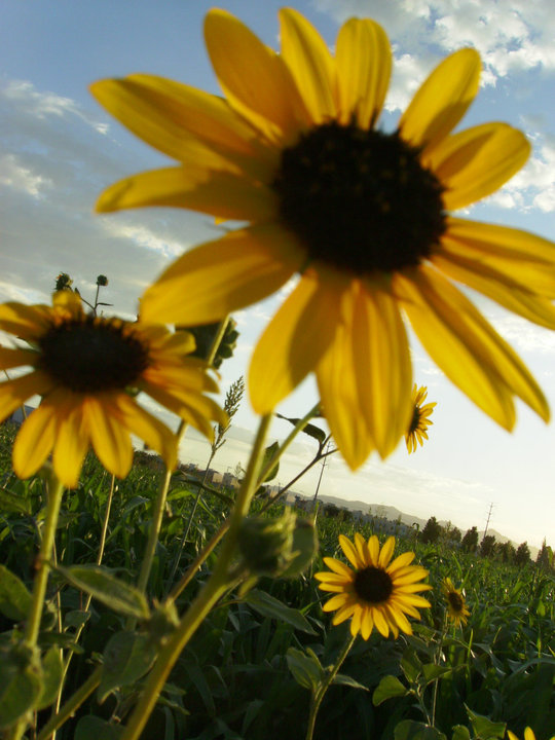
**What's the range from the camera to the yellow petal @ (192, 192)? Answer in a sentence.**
I'd estimate 0.158 meters.

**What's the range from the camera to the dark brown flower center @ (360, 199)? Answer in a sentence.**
I'd estimate 0.174 meters.

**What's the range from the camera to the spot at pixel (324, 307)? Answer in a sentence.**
I'd estimate 0.163 meters.

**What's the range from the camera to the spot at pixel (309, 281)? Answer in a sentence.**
I'd estimate 0.166 meters.

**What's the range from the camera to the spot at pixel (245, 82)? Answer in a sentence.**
I'd estimate 0.173 meters.

